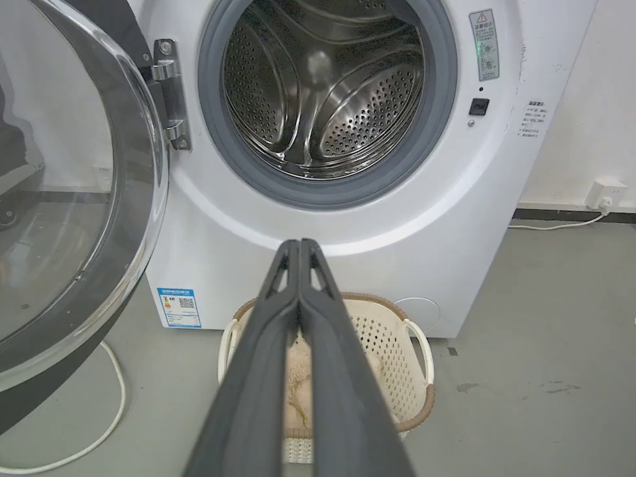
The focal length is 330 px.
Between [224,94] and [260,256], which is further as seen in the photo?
[260,256]

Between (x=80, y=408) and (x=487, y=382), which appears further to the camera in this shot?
(x=487, y=382)

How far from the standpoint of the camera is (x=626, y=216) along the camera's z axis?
1.128 meters

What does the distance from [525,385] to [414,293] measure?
0.295 metres

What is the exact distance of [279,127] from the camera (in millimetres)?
795

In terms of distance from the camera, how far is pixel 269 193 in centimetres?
50.3

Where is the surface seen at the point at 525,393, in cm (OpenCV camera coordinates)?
(39.2, 29.4, 61.8)

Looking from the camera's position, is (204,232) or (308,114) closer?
(204,232)

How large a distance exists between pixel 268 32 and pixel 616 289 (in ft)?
3.570

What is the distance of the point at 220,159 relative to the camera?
469mm

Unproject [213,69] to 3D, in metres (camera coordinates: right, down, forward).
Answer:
(-0.133, -0.215, 0.400)

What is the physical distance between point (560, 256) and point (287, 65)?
3.112ft

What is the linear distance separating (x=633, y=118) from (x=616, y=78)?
152 millimetres

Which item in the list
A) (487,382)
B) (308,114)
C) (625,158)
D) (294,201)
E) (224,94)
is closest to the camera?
(224,94)

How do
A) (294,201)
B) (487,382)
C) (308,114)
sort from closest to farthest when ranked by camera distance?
(294,201)
(487,382)
(308,114)

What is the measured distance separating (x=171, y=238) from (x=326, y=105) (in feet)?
1.579

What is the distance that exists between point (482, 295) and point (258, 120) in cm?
70.7

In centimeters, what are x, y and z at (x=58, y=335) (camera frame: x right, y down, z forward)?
(-21.3, 8.0, 25.5)

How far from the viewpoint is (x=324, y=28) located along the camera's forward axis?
25.87 inches

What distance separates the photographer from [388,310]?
577 mm

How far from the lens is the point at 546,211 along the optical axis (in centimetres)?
111.5

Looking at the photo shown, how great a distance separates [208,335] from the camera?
0.678 meters

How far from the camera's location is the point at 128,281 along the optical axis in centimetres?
30.3
